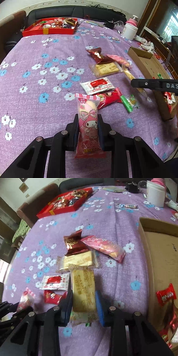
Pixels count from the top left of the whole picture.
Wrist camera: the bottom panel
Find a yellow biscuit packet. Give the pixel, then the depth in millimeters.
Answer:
(83, 287), 120 millimeters

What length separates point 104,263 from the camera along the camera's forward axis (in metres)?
0.17

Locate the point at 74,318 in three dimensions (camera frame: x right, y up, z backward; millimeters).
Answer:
(-19, -71, -98)

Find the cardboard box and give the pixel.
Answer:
[167, 260]

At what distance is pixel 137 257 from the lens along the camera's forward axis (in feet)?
0.47

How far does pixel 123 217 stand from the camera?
195 millimetres

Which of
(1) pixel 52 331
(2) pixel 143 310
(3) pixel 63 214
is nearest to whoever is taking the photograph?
(1) pixel 52 331

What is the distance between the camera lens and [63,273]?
183mm

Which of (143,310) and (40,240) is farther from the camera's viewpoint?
(40,240)

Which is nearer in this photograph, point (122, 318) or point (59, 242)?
point (122, 318)

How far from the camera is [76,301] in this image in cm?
10.7

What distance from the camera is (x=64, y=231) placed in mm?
243

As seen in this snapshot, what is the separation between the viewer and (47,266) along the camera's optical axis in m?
0.21

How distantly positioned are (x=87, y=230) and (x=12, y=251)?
3.15 meters

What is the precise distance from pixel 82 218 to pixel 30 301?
28.2 cm

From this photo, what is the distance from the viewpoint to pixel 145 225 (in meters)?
0.15

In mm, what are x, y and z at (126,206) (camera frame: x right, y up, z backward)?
(133, 208, -214)

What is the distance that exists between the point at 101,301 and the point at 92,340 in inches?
3.79

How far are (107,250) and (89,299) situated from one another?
92 mm
